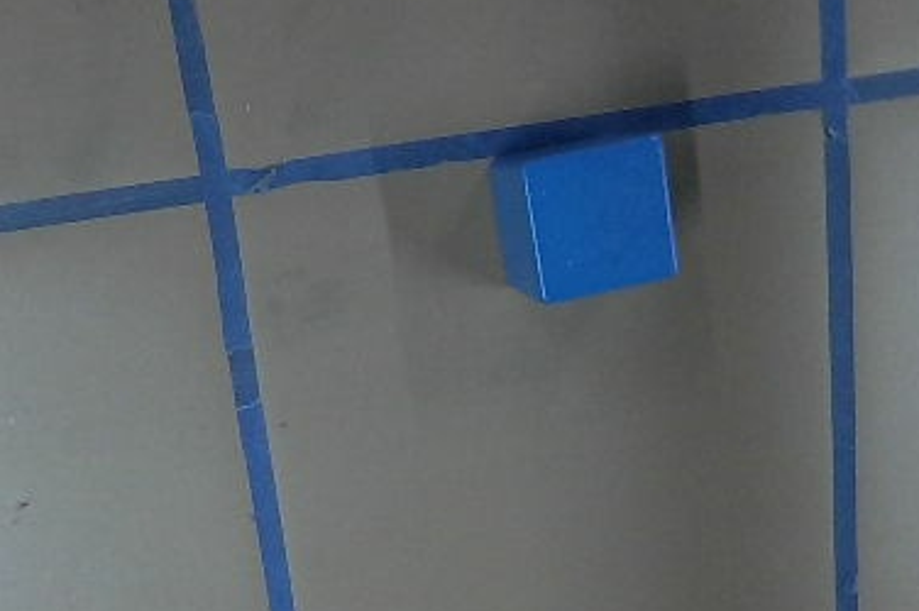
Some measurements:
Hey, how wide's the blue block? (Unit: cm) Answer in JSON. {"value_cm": 6.2}
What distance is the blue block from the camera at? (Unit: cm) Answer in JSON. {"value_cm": 38.2}
